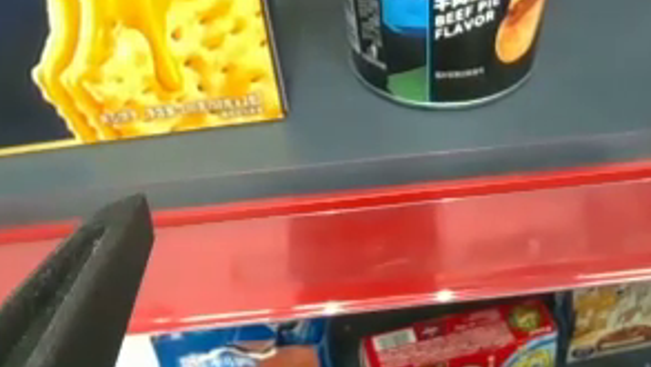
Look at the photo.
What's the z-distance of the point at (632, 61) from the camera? It's roughly 11.0 in from the lens.
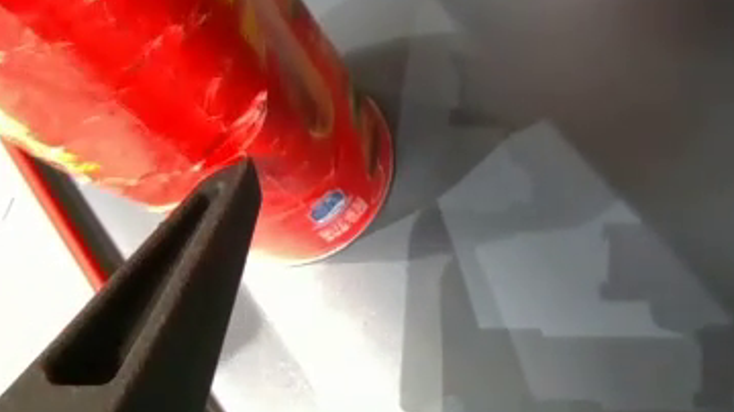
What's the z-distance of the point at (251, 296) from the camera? It's roughly 9.4 in from the lens.
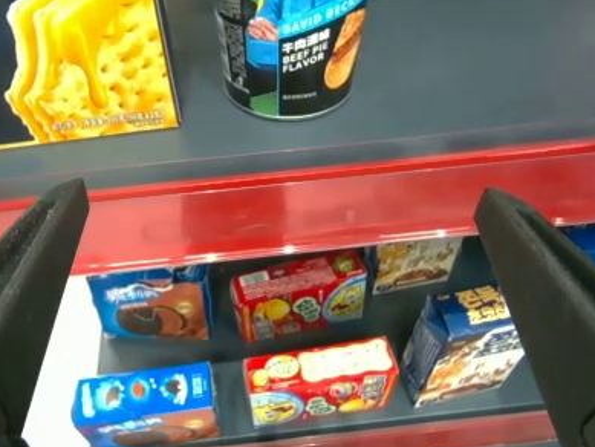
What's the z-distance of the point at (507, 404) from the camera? It's roughly 23.2 in from the lens.
